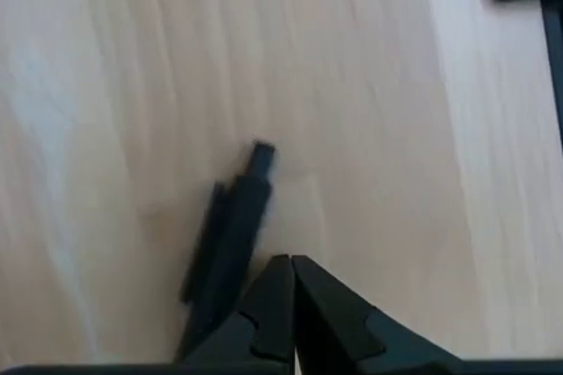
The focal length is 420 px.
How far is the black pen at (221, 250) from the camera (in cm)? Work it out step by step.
Physical size ≈ 1.2 cm
Opposite edges: (197, 243), (250, 260)
Size in the image = √((250 − 197)² + (260 − 243)²) = 56 px
Distance from the camera = focal length × physical size ÷ size in the image = 420 × 1.2 ÷ 56 = 9.0 cm
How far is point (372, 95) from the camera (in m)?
0.106
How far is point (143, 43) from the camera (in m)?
0.089
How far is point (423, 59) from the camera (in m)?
0.110
